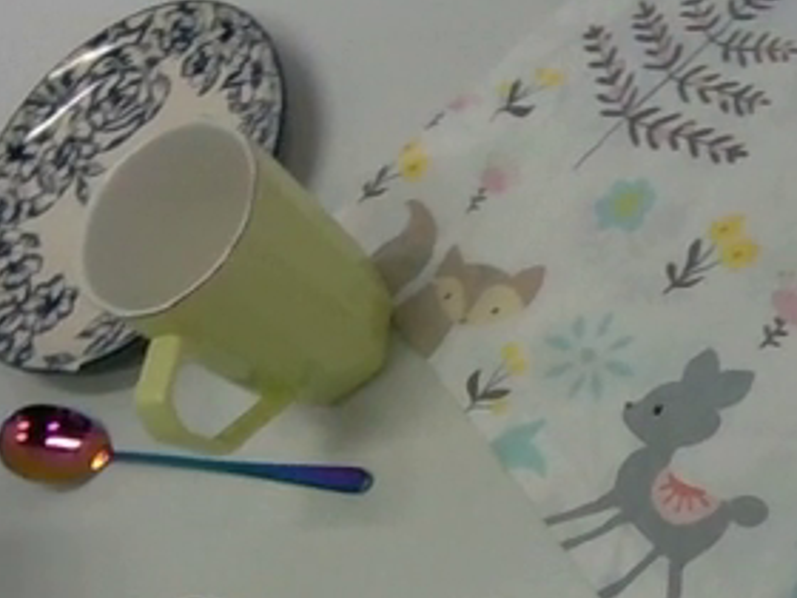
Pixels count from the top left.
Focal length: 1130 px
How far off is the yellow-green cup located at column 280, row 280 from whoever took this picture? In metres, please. 0.404 metres
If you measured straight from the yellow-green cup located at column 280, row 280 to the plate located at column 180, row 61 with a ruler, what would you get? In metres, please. 0.267 metres
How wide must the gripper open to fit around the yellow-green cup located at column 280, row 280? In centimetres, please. 8.6 centimetres
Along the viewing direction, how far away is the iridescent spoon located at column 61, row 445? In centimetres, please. 52.3 centimetres
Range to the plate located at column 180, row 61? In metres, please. 0.599 metres
